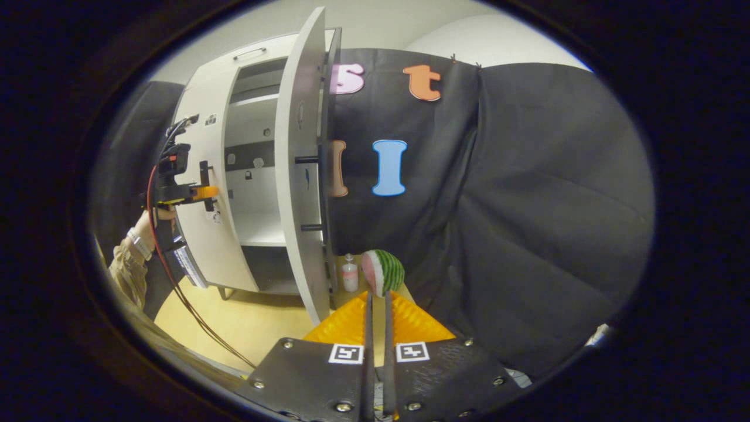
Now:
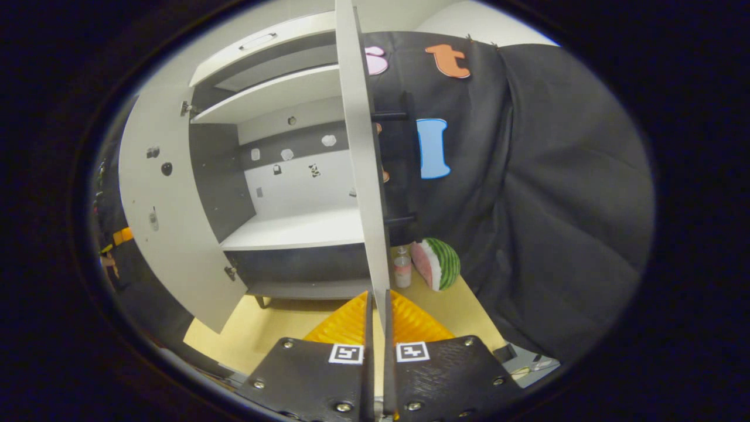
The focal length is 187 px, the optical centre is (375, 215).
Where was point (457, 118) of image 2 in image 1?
[417, 140]
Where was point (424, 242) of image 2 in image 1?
[373, 253]
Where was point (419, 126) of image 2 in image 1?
[378, 147]
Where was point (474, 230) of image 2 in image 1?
[427, 245]
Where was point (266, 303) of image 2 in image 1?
[227, 295]
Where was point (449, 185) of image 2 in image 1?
[404, 203]
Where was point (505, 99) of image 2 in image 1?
[470, 124]
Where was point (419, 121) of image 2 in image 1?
[379, 142]
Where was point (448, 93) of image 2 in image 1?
[415, 115]
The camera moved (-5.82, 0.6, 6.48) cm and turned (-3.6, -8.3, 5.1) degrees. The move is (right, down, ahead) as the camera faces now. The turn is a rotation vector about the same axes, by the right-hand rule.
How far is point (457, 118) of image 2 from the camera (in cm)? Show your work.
Match in image 1: (417, 140)
Lens distortion: too large to triangulate
Estimated depth ≈ 48.1 cm
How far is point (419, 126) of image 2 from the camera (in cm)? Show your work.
Match in image 1: (378, 147)
Lens distortion: too large to triangulate
Estimated depth ≈ 50.7 cm
